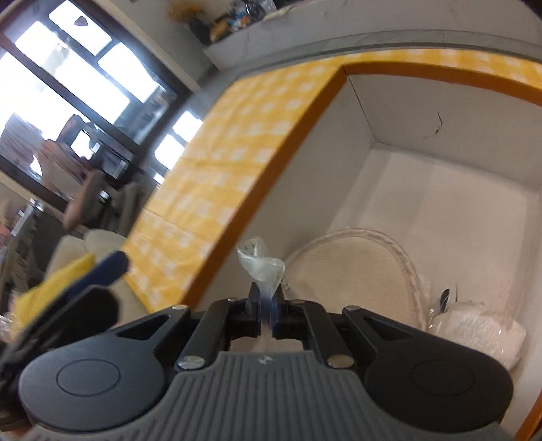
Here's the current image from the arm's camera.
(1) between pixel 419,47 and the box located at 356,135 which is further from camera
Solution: Pixel 419,47 is further away.
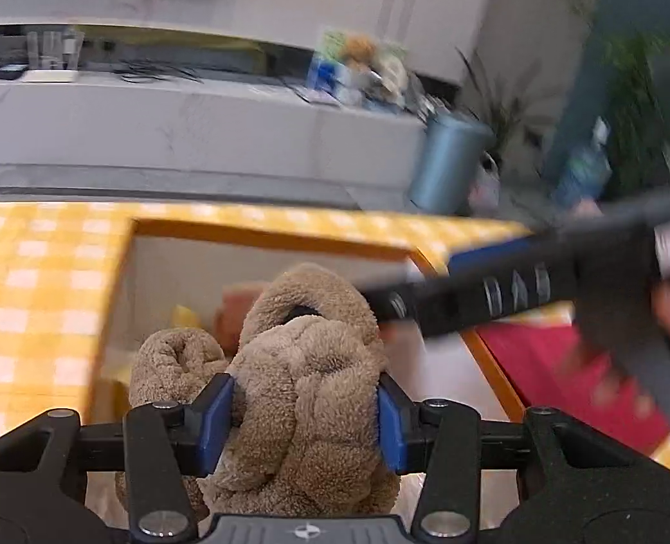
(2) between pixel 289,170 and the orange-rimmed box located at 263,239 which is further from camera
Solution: Pixel 289,170 is further away.
